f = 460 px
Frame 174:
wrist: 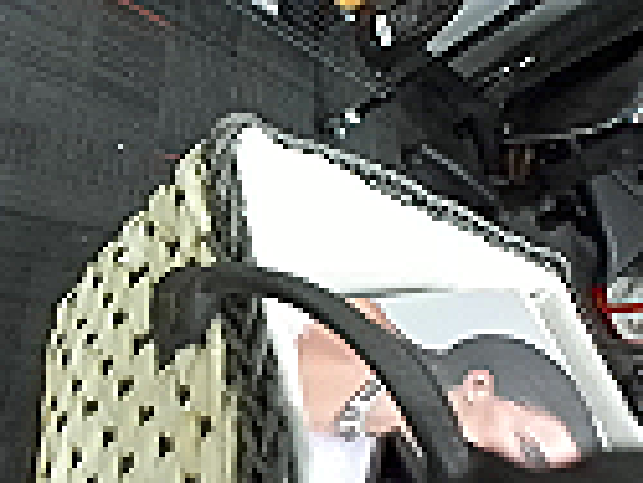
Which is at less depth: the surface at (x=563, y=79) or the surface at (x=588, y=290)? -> surface at (x=563, y=79)
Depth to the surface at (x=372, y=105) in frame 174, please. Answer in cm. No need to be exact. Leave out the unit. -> 110
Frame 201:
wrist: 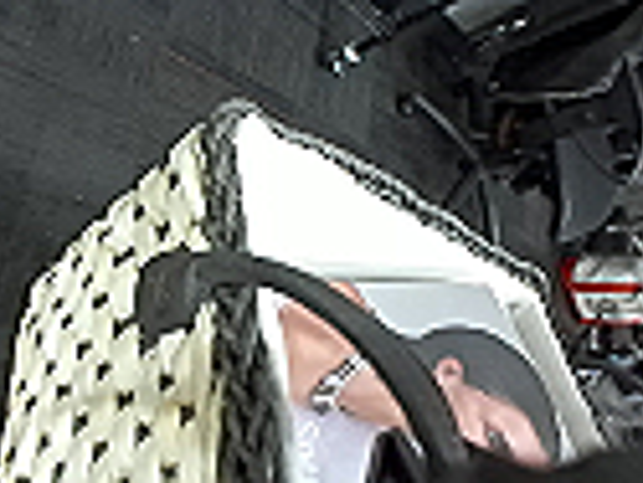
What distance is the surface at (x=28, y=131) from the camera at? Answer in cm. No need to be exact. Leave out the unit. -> 76
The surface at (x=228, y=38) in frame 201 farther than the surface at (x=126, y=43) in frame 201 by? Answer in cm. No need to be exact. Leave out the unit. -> 17
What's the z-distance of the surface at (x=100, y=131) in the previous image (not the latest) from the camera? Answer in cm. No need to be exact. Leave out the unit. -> 79
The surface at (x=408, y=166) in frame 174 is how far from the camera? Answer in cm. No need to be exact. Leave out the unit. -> 138
